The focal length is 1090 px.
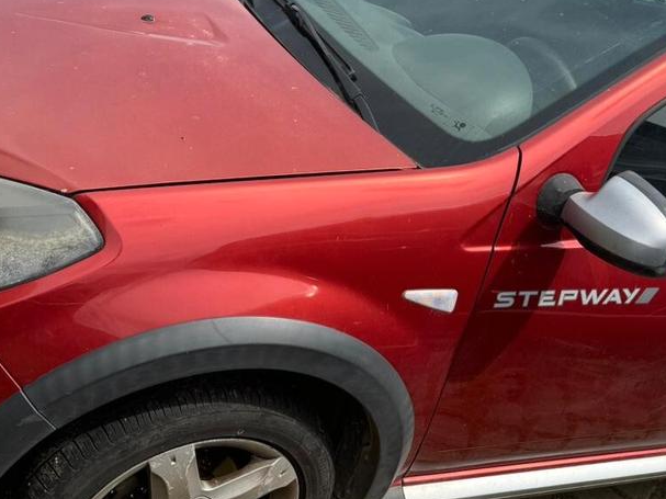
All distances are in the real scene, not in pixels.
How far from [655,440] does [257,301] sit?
155 cm

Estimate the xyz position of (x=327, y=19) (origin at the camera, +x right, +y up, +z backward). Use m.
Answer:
(-0.01, 0.59, -2.77)

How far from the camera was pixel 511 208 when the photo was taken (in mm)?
2367

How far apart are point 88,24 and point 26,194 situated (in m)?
0.63

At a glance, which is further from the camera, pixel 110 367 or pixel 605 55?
pixel 605 55

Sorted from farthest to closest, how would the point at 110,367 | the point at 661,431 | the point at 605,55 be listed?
the point at 661,431 → the point at 605,55 → the point at 110,367

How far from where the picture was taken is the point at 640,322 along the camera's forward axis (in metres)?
2.70

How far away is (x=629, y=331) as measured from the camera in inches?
106

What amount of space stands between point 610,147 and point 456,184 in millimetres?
413

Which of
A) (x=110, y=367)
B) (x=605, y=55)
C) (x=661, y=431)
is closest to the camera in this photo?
(x=110, y=367)

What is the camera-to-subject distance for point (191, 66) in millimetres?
2433

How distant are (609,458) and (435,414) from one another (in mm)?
781

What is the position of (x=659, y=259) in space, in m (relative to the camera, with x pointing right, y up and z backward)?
(0.68, -0.02, -2.21)

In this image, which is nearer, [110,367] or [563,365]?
[110,367]

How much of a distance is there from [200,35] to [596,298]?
113 centimetres

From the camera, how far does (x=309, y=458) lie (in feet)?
7.99

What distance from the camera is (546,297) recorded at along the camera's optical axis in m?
2.51

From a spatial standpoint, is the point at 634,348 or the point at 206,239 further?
the point at 634,348

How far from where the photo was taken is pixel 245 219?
2.11 meters

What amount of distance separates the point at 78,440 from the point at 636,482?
6.25ft

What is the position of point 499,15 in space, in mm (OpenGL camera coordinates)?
(426, 596, -2748)

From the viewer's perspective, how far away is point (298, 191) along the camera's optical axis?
2181 millimetres

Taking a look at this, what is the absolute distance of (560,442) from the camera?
9.58 feet
